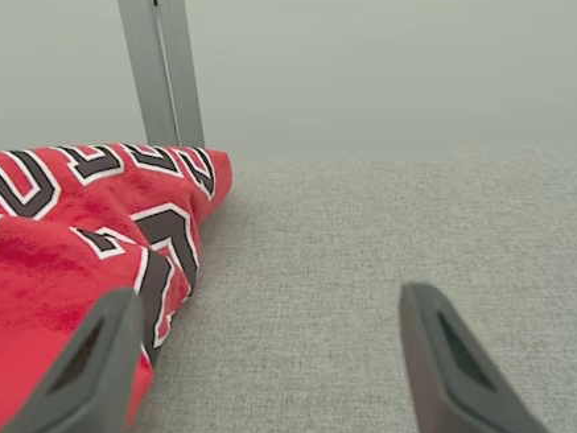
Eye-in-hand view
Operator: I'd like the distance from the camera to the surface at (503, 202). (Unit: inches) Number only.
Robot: 14.8
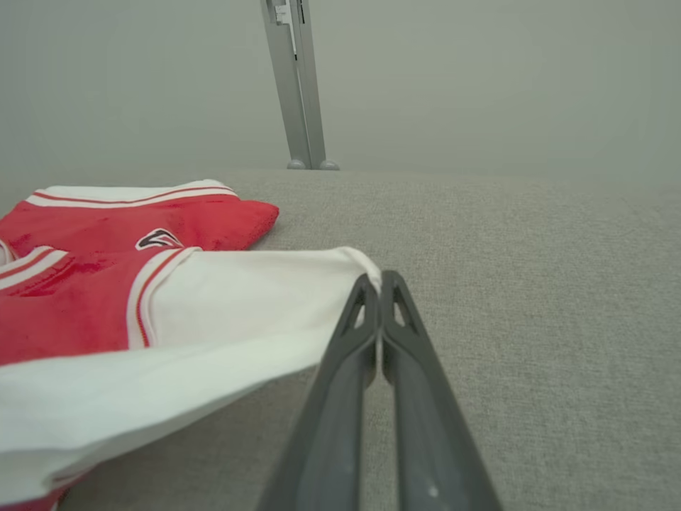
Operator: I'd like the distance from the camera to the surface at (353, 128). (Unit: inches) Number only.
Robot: 24.8
